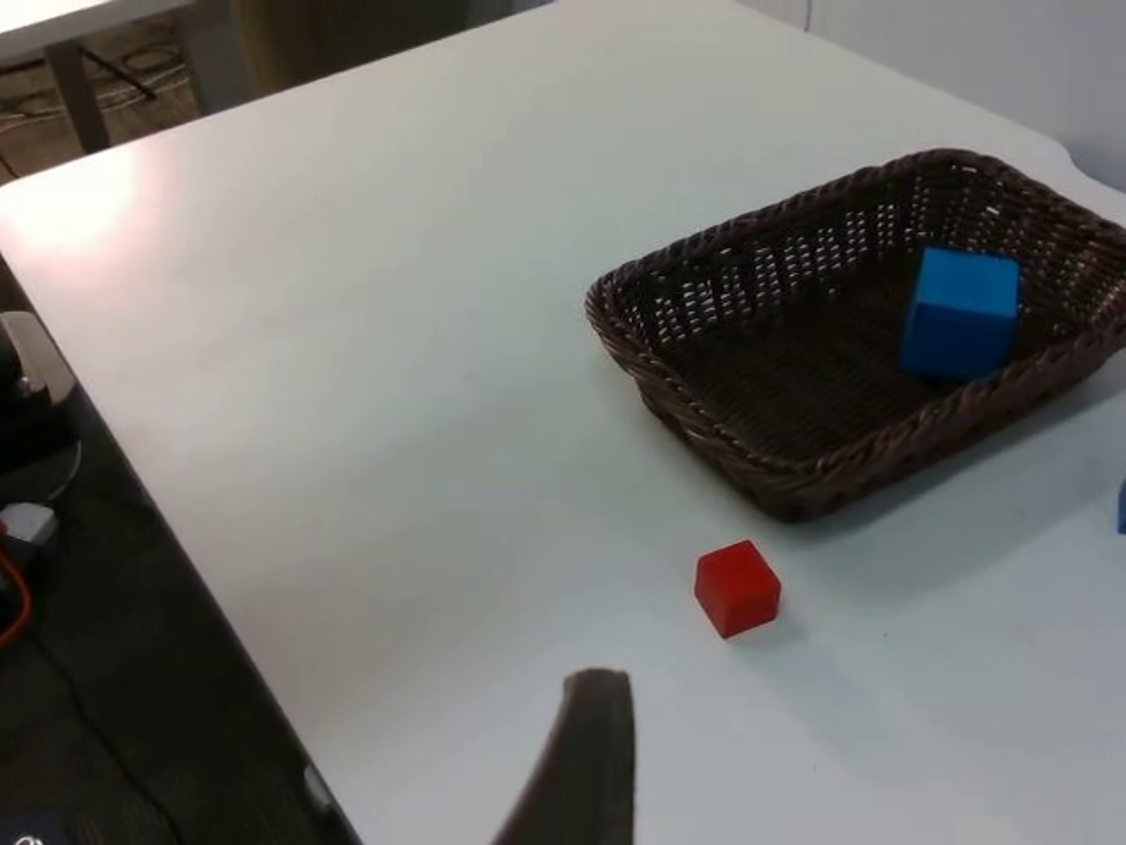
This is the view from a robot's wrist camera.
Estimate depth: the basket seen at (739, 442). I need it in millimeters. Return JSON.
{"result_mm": 517}
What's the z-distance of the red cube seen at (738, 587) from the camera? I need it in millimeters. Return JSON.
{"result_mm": 489}
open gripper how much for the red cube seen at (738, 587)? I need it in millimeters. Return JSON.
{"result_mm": 39}
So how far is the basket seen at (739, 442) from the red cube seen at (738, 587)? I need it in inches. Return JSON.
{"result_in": 2.8}
